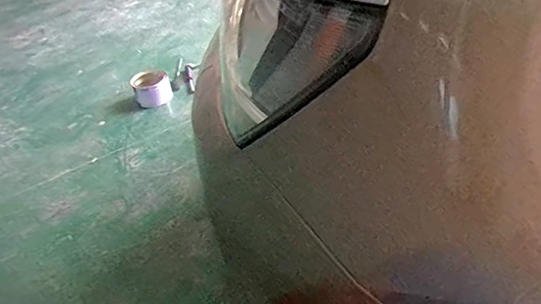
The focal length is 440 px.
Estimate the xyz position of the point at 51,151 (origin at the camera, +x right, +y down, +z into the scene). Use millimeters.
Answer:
(-715, -1, 1449)

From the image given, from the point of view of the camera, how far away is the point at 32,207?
4.113 ft

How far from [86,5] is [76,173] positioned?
1530mm

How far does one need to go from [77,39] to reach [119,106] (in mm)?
647

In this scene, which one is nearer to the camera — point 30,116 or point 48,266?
point 48,266

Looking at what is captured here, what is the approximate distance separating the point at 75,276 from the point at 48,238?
14.2cm

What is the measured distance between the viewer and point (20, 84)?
1630mm

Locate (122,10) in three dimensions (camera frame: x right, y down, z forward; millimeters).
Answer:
(-793, -760, 2372)

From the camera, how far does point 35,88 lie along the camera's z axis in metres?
1.636

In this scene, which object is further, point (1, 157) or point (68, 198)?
point (1, 157)

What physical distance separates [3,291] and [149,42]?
1.325m

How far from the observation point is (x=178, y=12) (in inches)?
90.07

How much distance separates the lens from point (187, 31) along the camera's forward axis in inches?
87.53

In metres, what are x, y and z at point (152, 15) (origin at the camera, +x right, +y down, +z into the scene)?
(-0.615, -0.712, 2.312)

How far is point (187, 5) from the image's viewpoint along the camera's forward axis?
7.759ft

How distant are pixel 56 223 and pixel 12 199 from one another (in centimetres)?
21.5

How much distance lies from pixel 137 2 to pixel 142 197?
4.920 ft

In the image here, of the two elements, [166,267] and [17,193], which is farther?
[17,193]

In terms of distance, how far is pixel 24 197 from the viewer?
4.250 ft

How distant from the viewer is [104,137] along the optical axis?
1.476 meters

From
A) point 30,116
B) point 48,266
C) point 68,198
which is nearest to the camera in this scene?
point 48,266

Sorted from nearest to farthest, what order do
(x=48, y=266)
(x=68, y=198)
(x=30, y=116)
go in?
(x=48, y=266) < (x=68, y=198) < (x=30, y=116)

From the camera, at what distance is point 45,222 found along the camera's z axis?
3.962 ft
